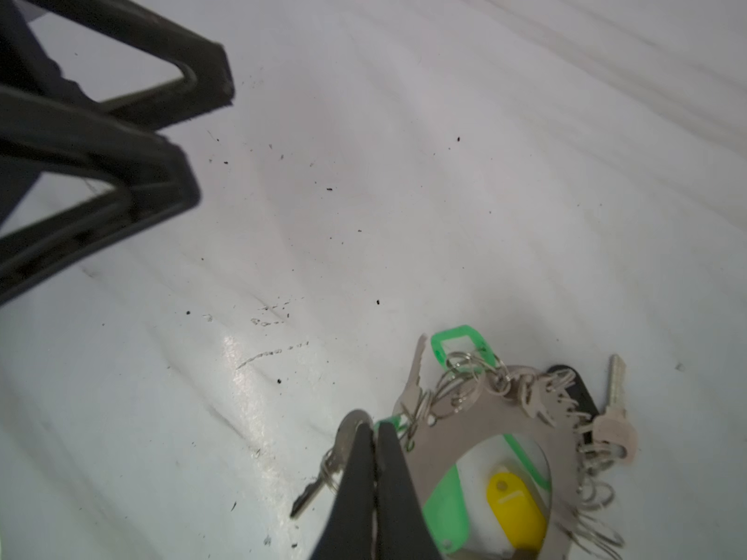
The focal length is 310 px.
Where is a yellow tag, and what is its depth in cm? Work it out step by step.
Location: (522, 521)
Endpoints: (499, 523), (534, 502)
Apparent size = √((534 - 499)² + (523 - 502)²) = 41 px
True size ≈ 2.2 cm
Depth = focal length · true size / apparent size = 310 · 2.2 / 41 = 16.6 cm
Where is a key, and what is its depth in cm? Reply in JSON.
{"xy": [613, 430], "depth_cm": 17.7}
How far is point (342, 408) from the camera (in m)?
0.20
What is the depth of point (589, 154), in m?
0.21
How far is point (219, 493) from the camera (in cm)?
19.2
